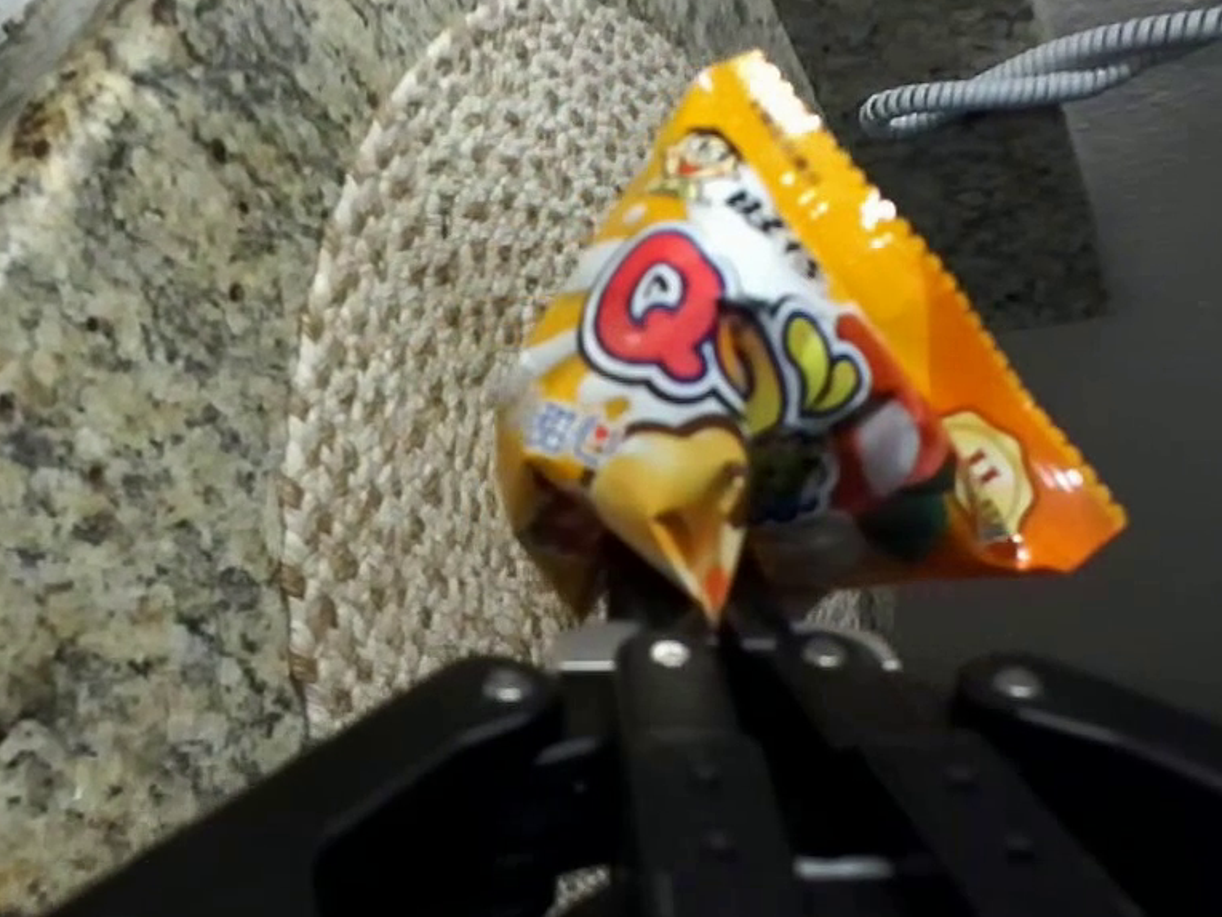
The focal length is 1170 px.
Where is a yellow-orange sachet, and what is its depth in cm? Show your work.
Location: (726, 349)
Endpoints: (552, 587), (948, 274)
Span in the image = √((948 − 552)² + (587 − 274)²) = 505 px
Physical span ≈ 6.5 cm
Distance = focal length × physical span / span in the image = 1170 × 6.5 / 505 = 15.1 cm
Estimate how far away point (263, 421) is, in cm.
28.0
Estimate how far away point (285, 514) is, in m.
0.281
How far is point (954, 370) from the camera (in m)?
0.146
